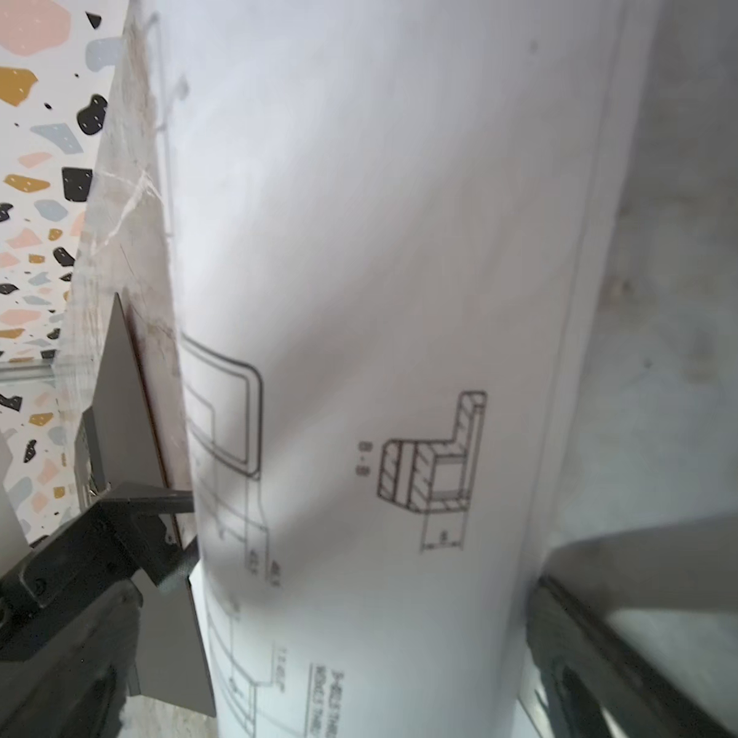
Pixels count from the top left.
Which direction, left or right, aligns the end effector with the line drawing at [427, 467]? right
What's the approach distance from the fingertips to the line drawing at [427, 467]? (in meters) ~0.008 m
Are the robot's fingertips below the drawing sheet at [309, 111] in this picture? yes
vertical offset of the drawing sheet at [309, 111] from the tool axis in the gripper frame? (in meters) 0.091 m up
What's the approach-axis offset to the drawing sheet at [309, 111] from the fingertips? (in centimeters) ~0.8 cm
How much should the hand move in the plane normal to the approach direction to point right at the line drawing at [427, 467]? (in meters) 0.020 m right; 0.030 m up
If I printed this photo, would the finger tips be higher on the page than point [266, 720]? yes
